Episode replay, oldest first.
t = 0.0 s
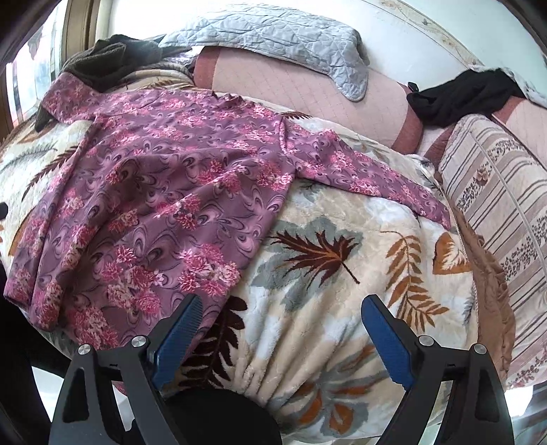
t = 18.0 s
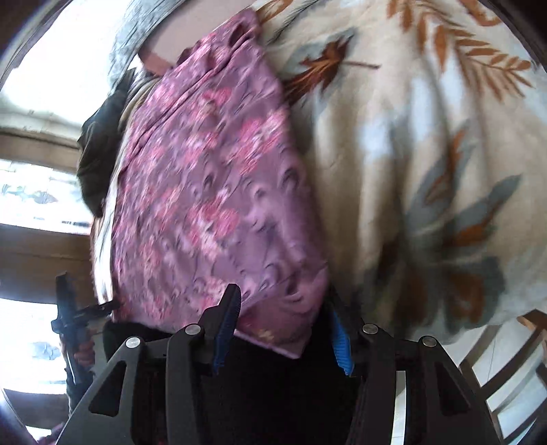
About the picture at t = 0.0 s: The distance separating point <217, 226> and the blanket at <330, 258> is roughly 135 mm.
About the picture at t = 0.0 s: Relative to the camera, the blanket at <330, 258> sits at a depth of 250 mm.
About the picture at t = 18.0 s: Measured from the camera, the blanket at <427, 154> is 90 mm away.
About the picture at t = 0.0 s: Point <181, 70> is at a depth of 536 mm.
